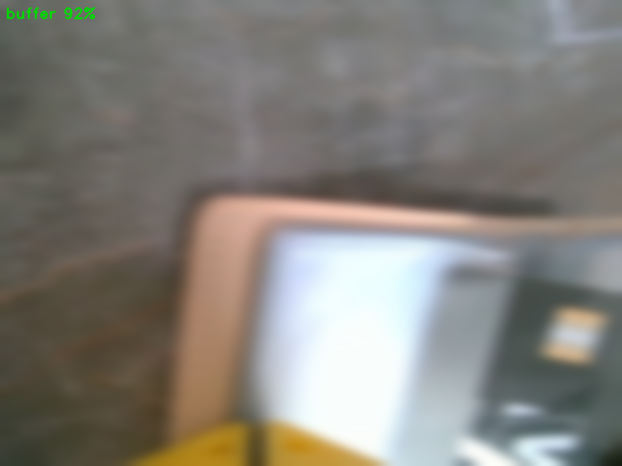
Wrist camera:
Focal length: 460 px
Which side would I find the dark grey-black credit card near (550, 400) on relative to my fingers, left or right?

Right

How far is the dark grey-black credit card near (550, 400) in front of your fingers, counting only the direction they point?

6 mm

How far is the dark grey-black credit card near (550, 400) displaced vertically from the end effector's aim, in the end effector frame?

Up 7 mm

